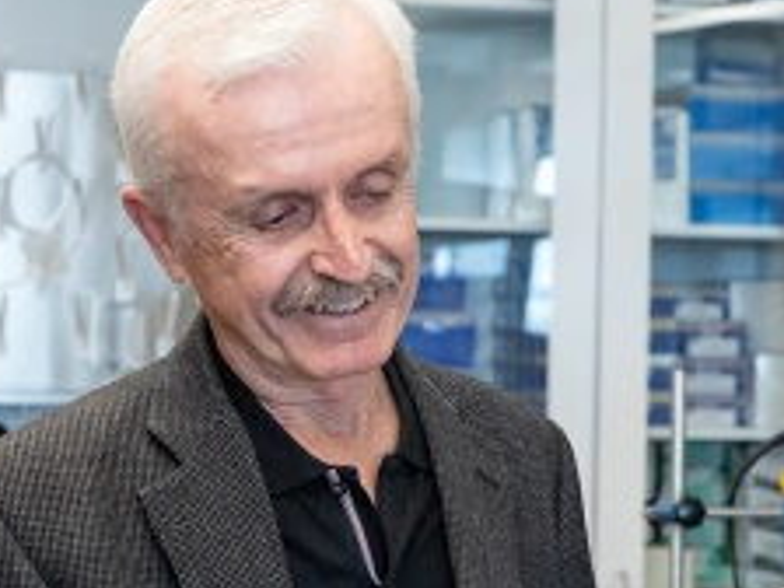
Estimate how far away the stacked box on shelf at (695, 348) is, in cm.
529.3
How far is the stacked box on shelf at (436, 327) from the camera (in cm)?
518.8
